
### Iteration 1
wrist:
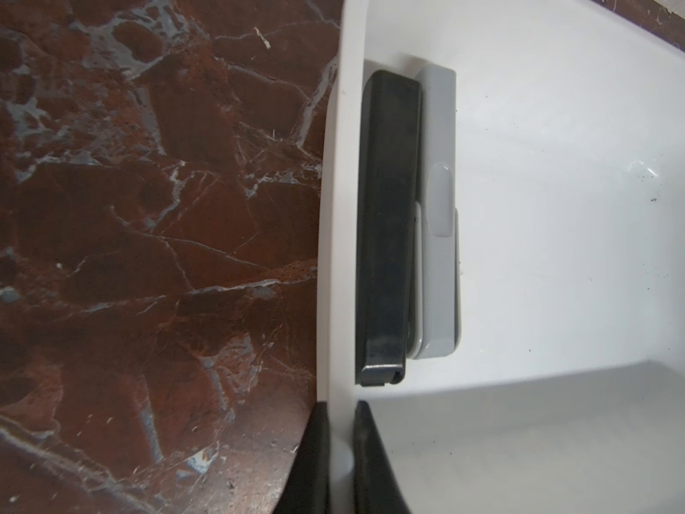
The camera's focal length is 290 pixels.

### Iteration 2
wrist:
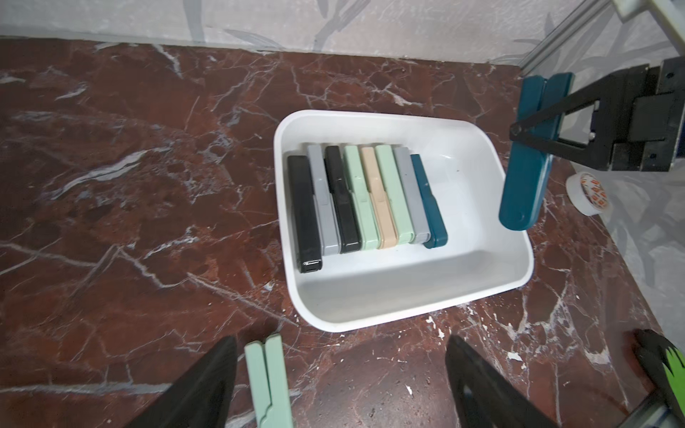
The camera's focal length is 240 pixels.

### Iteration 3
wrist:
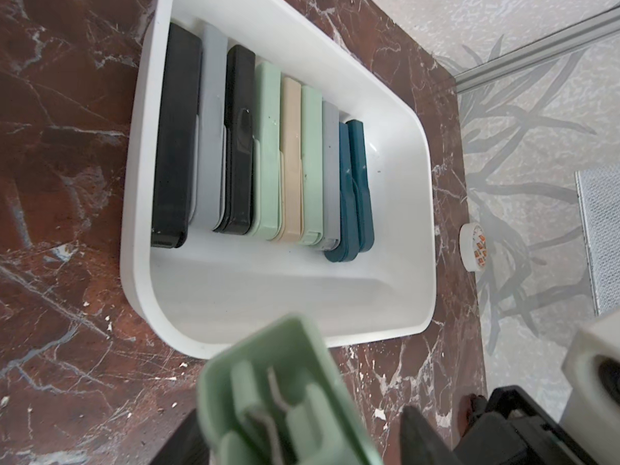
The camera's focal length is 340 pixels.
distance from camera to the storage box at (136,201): 174 mm
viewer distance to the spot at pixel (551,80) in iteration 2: 217 mm
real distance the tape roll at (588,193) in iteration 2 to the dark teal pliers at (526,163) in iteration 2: 469 mm
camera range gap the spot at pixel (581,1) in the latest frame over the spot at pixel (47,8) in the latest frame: 401 mm
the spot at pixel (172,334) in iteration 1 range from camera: 133 mm
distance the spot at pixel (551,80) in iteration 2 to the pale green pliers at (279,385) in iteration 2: 379 mm
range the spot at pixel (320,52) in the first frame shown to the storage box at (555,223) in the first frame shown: 195 mm
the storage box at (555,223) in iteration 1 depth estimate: 211 mm
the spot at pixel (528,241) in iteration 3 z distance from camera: 728 mm
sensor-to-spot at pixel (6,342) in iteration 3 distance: 183 mm
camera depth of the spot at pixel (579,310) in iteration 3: 669 mm
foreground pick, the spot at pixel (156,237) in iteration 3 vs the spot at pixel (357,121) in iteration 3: The spot at pixel (156,237) in iteration 3
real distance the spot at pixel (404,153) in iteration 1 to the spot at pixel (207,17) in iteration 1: 121 mm
